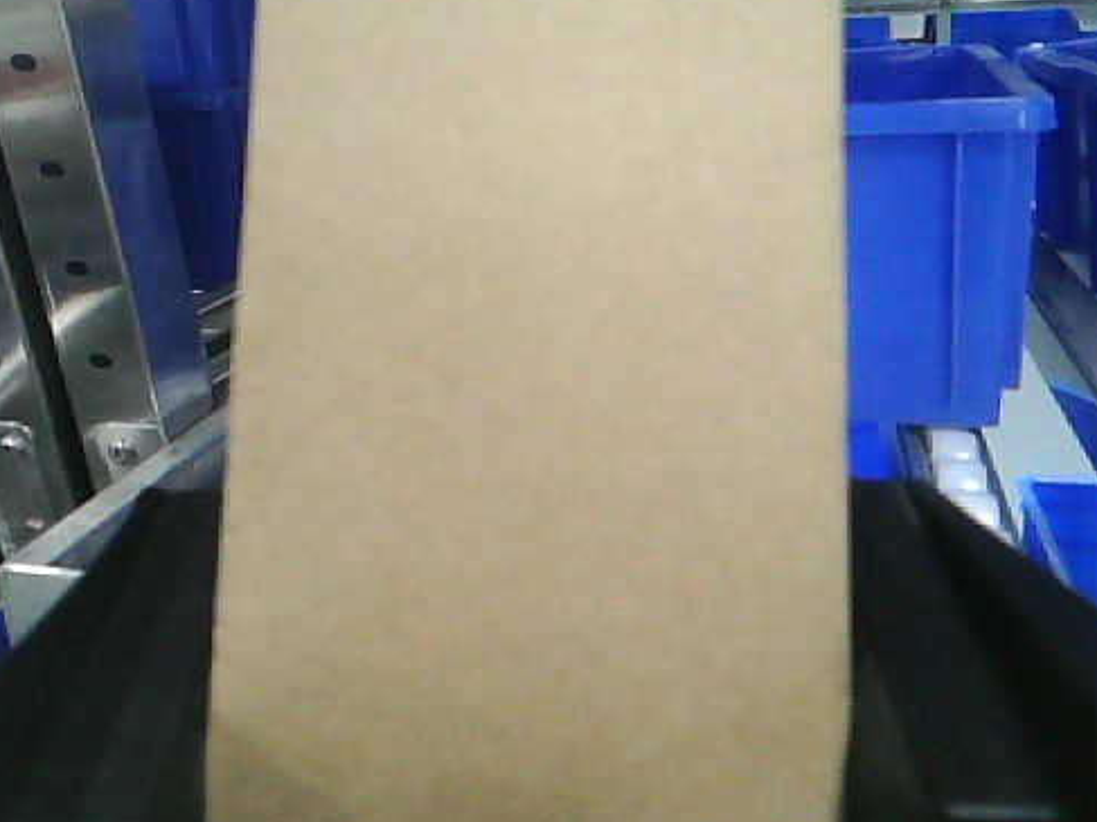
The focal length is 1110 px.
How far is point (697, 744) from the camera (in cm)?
8.4
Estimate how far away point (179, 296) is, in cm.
58.0
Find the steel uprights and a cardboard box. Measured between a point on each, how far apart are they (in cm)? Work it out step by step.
Steel uprights: pixel (41, 113), depth: about 51.0 cm
Cardboard box: pixel (530, 293), depth: about 8.6 cm
Difference in the image plane: about 22.6 cm
Depth difference = 51.0 - 8.6 = 42.4 cm
Straight-line distance = sqrt(difference in the image plane^2 + depth difference^2) = sqrt(22.6^2 + 42.4^2) = 48.0 cm
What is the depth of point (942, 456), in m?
0.56
